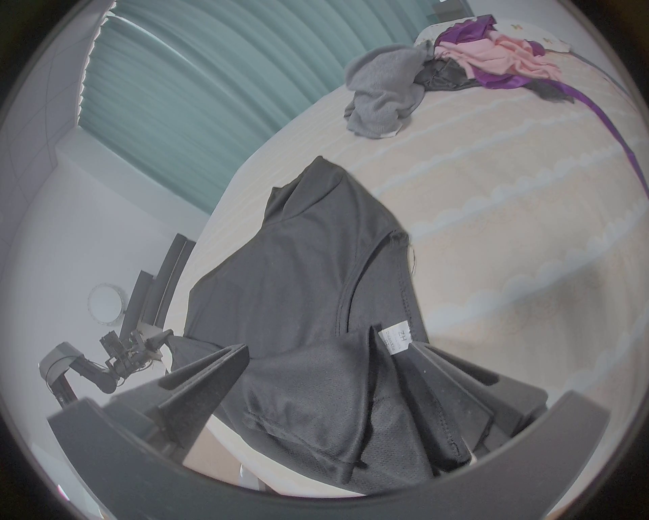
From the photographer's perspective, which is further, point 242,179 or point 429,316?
point 242,179

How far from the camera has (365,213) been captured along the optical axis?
17.6 centimetres

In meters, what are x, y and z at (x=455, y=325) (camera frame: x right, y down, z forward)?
(0.089, 0.044, 0.098)

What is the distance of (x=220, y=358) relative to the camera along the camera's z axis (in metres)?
0.07

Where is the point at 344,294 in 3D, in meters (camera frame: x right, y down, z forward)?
(0.019, 0.031, 0.158)

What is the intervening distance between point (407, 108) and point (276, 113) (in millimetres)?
1410

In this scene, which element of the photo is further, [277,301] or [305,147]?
[305,147]

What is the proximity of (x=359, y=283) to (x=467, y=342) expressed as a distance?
0.10 meters

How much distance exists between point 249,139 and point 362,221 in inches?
68.63

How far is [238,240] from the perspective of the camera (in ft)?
1.33

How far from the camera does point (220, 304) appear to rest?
1.020 feet

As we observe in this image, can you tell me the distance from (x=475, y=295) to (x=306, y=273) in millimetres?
163

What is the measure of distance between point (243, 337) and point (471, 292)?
10.43 inches

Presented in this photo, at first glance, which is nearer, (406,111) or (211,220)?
(406,111)

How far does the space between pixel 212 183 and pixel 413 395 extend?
2459mm

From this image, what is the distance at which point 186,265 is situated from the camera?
83.5 centimetres

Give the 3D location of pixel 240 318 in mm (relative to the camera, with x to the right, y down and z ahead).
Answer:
(-127, 89, 246)

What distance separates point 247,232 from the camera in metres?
0.39

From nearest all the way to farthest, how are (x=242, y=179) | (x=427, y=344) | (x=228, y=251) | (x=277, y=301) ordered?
(x=427, y=344) → (x=277, y=301) → (x=228, y=251) → (x=242, y=179)

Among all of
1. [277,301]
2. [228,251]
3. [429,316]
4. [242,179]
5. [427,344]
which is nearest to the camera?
[427,344]

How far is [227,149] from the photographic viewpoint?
4.684 ft

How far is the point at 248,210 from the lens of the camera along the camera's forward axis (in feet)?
1.52

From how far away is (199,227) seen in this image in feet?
7.21
